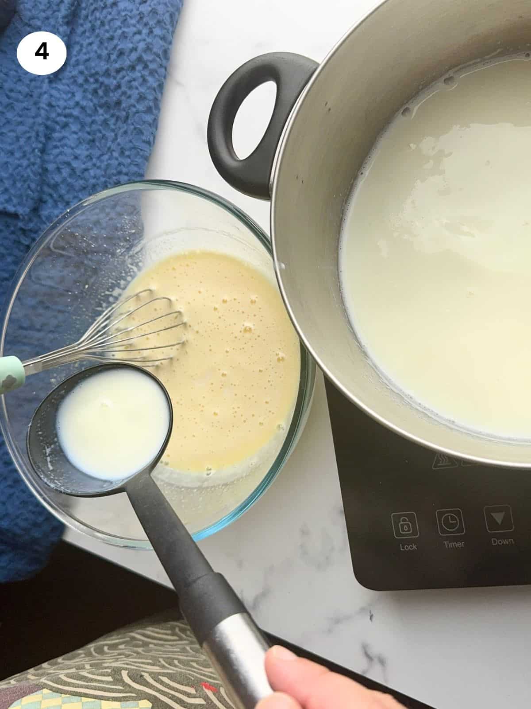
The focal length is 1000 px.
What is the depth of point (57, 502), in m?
0.671
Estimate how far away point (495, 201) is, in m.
0.631
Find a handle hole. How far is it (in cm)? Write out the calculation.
Pixel: (253, 119)
Edges: (238, 157), (269, 81)
Apparent size = √((269 − 238)² + (157 − 81)²) = 82 px
Actual size ≈ 5.5 cm
Depth = focal length × actual size ÷ apparent size = 1000 × 5.5 ÷ 82 = 67.1 cm
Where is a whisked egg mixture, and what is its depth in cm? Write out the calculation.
Pixel: (220, 361)
Edges: (205, 251), (237, 474)
Apparent size = √((237 − 205)² + (474 − 251)²) = 225 px
Actual size ≈ 15.1 cm
Depth = focal length × actual size ÷ apparent size = 1000 × 15.1 ÷ 225 = 67.1 cm
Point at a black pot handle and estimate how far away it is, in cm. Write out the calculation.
Pixel: (229, 106)
Edges: (229, 184), (282, 52)
Apparent size = √((282 − 229)² + (184 − 52)²) = 142 px
Actual size ≈ 7.9 cm
Depth = focal length × actual size ÷ apparent size = 1000 × 7.9 ÷ 142 = 55.6 cm
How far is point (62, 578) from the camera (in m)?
0.957
